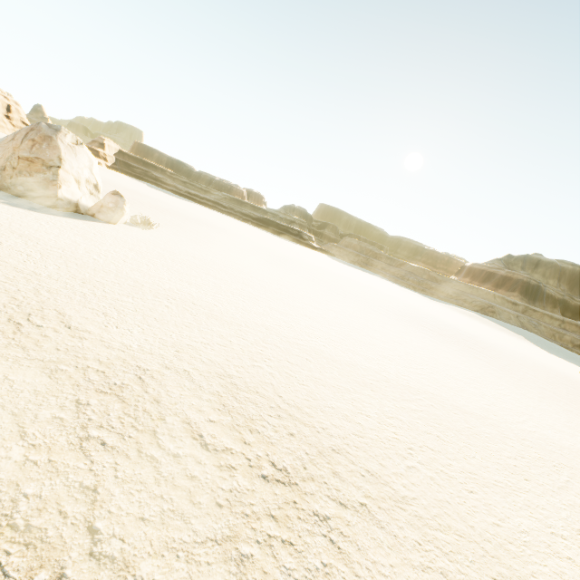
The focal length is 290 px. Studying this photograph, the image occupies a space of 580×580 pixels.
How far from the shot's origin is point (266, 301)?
1291 centimetres

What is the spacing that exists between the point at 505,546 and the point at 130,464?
5.57 meters

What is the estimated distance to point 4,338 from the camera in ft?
15.1

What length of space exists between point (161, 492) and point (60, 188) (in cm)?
1667

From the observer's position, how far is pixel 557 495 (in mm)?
6430

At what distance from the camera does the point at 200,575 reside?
2674 mm

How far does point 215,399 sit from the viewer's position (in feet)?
16.9

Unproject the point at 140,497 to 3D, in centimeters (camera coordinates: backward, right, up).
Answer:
(-312, -161, -223)

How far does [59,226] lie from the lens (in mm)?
11875

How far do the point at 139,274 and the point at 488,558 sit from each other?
10801 millimetres

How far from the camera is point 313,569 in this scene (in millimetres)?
3080

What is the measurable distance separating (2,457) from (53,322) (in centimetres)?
316

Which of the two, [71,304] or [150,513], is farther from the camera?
[71,304]

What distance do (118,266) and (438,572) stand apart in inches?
425

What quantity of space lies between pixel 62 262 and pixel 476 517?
11288 mm

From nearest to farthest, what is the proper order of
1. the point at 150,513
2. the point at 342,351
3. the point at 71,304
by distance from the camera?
the point at 150,513, the point at 71,304, the point at 342,351

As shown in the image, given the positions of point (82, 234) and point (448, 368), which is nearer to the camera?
point (82, 234)

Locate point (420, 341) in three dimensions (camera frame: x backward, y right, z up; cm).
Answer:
(-1764, 797, -311)

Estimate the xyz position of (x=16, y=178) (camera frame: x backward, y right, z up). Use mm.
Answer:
(-13977, -13169, 5394)

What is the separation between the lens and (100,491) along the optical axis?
3.02 m

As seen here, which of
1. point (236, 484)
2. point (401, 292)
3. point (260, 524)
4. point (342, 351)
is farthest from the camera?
point (401, 292)

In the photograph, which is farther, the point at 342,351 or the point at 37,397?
the point at 342,351

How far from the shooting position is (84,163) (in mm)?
15969
